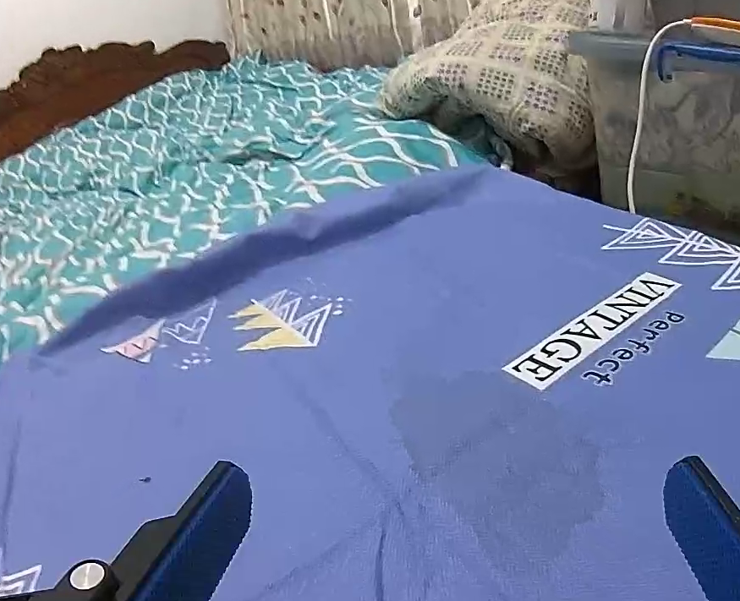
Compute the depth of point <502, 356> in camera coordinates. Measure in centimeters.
35.2 centimeters.
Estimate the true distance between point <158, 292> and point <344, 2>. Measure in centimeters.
161.2 centimeters.
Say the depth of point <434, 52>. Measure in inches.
33.8 inches.
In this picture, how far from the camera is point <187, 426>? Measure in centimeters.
36.9 centimeters.
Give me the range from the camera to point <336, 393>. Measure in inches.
14.3 inches.
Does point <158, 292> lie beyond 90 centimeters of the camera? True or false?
False.
